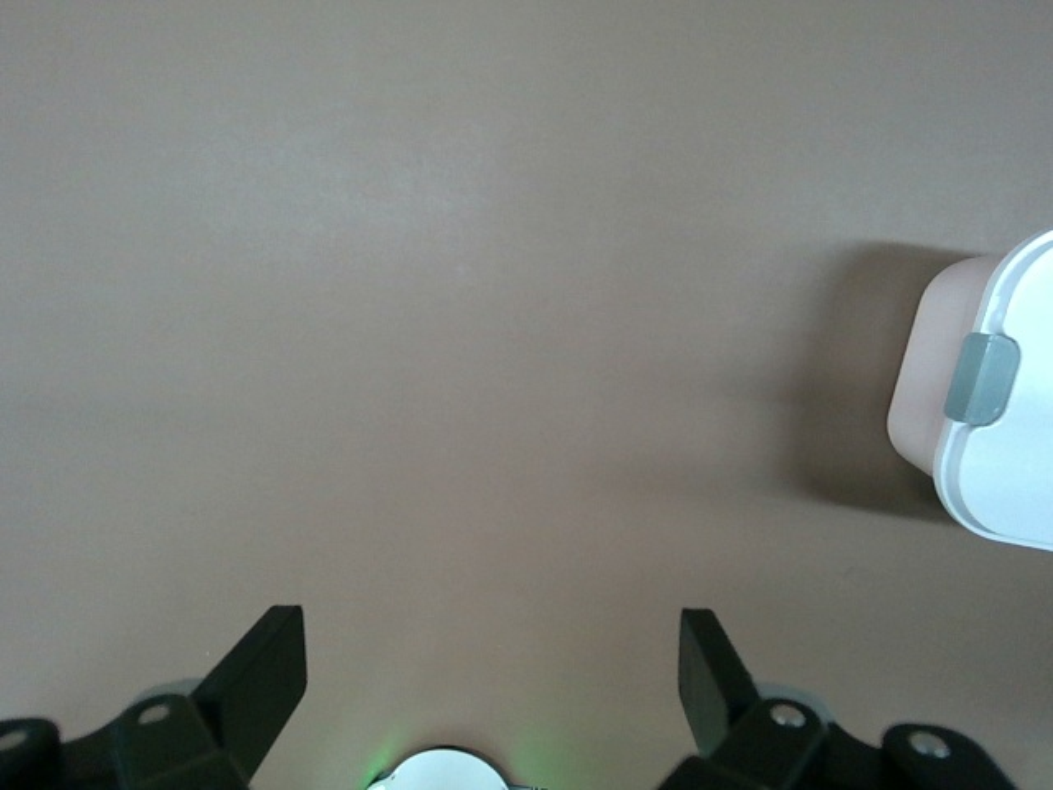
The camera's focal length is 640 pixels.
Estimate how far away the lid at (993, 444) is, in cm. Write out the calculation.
Physical span ≈ 19.6 cm
Endpoints: (993, 272), (993, 539)
Span in pixels = 539 - 272 = 267 px
Distance = focal length · physical span / span in pixels = 640 · 19.6 / 267 = 47.0 cm
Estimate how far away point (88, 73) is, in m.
0.579
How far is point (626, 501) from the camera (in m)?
0.636
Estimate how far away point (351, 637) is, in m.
0.673
